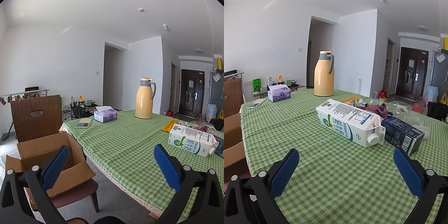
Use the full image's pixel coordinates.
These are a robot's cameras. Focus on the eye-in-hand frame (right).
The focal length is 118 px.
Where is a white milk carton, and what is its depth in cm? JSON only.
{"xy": [350, 122], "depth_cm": 31.3}
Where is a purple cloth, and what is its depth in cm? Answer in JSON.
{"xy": [378, 108], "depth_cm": 43.4}
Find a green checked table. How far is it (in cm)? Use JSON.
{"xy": [308, 160], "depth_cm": 25.2}
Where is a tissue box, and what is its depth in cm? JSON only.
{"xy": [278, 92], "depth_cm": 61.6}
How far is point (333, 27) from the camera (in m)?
3.137
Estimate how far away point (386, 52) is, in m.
3.152
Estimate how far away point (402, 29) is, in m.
3.154
